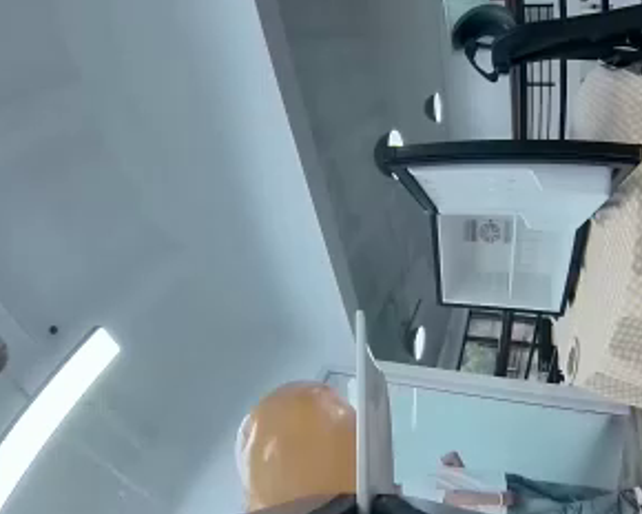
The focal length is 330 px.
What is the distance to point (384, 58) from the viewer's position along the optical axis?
456.9 cm

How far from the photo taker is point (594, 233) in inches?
30.45

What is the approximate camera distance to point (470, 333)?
5139 millimetres

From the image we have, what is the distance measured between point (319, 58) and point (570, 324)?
3.73m

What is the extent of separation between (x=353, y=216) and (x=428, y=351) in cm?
260.4

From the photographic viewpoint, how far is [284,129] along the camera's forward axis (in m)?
1.99

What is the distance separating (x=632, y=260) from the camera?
509 mm

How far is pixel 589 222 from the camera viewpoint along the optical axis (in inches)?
32.54

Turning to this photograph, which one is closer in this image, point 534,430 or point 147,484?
point 534,430

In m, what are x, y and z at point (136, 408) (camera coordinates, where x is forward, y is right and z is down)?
(2.395, -1.543, 1.151)

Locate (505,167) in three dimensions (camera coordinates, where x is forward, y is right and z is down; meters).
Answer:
(0.563, 0.329, -0.177)

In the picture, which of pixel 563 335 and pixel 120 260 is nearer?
pixel 563 335

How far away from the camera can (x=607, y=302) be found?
0.62m

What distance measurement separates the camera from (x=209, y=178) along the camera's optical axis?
2.49 metres

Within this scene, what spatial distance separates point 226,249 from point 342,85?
2.53 metres

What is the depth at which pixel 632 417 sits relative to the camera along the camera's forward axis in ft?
4.89

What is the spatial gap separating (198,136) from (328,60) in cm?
222.9

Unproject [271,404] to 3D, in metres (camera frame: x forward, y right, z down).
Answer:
(0.129, -0.022, 0.060)

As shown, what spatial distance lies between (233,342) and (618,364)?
3301mm

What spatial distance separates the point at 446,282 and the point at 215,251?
2212mm

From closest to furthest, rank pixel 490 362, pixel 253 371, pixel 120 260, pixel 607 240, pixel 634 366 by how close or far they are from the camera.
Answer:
pixel 634 366, pixel 607 240, pixel 120 260, pixel 253 371, pixel 490 362

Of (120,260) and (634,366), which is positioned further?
(120,260)

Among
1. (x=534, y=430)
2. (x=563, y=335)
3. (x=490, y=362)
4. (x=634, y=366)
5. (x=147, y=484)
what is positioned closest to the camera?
(x=634, y=366)
